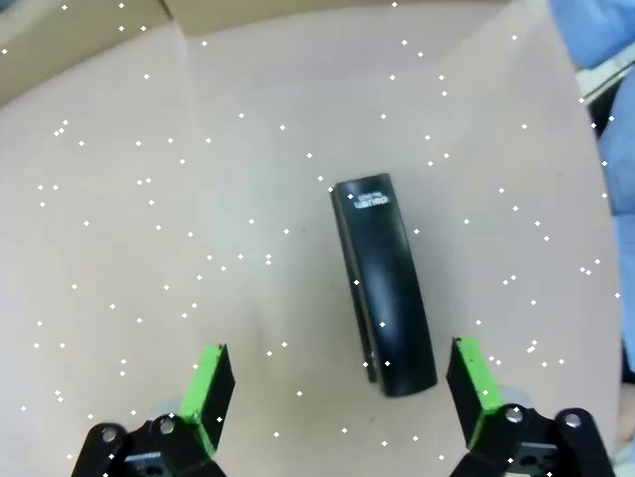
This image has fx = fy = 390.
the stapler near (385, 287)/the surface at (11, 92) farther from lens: The surface at (11, 92)
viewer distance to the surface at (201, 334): 0.223 meters
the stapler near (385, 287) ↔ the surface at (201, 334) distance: 0.115 meters
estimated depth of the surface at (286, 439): 0.222 meters
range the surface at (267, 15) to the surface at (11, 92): 0.197 meters
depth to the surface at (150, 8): 0.203 meters
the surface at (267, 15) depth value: 0.223 meters
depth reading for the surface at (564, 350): 0.227 meters
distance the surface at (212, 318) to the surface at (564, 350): 0.237 meters
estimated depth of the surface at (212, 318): 0.223 meters
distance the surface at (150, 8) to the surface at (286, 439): 0.286 meters
